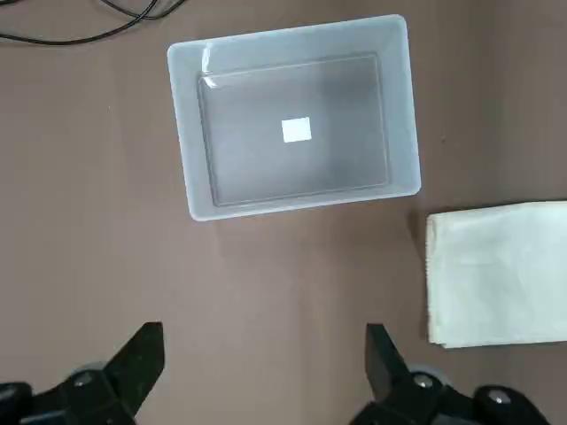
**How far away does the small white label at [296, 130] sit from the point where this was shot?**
About 0.568 m.

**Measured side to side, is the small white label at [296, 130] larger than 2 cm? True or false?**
True.

